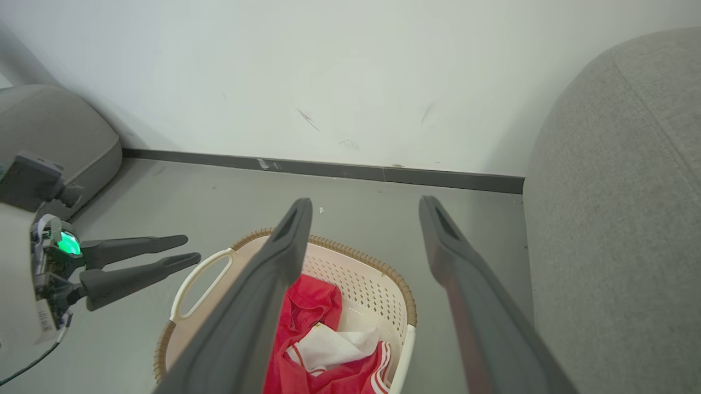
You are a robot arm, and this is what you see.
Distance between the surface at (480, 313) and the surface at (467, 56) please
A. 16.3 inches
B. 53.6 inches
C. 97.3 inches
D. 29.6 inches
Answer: A.
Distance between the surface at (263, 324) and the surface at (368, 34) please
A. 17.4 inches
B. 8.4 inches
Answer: A.
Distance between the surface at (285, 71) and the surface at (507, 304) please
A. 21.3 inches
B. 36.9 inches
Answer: A.
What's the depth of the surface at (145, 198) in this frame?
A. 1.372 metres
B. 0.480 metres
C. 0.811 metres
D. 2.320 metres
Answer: C.
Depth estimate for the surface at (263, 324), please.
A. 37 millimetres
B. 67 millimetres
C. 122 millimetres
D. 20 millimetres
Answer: B.
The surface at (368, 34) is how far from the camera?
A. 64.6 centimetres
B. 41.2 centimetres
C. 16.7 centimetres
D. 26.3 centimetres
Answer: B.
